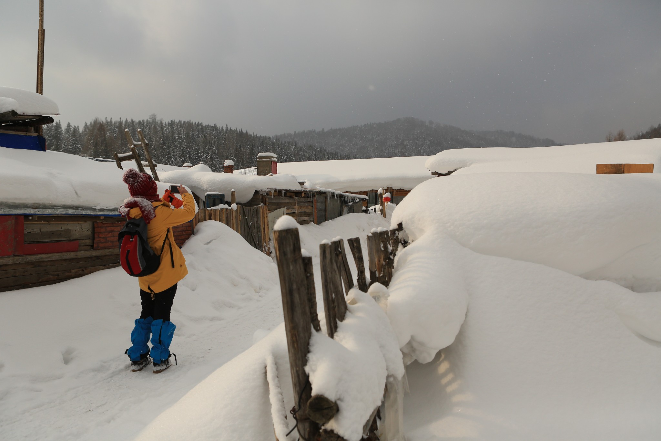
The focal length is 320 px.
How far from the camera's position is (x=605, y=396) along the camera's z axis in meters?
2.17

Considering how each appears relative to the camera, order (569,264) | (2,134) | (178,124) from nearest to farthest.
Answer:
1. (569,264)
2. (2,134)
3. (178,124)

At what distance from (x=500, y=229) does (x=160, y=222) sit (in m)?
3.37

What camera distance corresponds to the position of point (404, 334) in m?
2.16

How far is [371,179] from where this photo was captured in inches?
1051

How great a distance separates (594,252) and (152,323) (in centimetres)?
425

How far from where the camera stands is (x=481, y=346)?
238 centimetres

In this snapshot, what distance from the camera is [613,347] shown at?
2.40m

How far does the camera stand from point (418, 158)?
1387 inches

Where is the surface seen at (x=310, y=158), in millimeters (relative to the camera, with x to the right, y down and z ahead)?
(-4661, -14474, 75250)

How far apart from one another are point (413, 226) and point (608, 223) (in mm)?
1682

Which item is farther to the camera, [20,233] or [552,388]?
[20,233]

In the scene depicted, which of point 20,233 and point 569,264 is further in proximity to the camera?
point 20,233

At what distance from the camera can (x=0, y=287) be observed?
12.6ft

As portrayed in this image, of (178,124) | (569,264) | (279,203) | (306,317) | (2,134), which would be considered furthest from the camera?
(178,124)

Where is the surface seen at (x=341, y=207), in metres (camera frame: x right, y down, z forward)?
(0.65, -0.73, 18.19)

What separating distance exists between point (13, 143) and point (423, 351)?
7.64 meters

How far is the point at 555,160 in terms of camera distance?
6938 mm

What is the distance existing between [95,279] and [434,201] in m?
4.86

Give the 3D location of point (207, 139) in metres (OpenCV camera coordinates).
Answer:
(-20.85, -13.63, 54.12)

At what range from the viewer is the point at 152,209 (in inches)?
129

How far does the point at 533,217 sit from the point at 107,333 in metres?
4.95

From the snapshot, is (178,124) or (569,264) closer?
(569,264)
